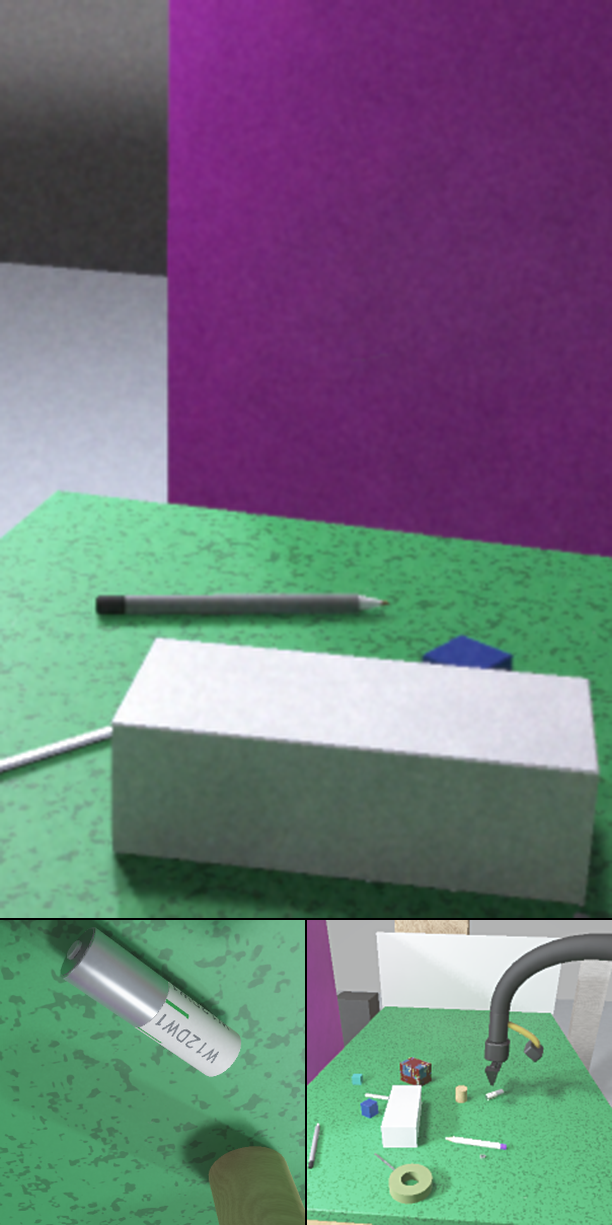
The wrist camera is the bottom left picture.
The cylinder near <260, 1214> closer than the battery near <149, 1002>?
Nope

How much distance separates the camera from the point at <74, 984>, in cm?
It's roughly 12.1 cm from the lens.

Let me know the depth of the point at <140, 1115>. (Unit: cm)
Roughly 16.7 cm.

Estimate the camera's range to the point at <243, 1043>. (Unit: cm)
The depth is 15.3 cm.

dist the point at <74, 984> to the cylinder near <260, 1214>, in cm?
It's about 9.1 cm.

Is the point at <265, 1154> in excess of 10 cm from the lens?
Yep

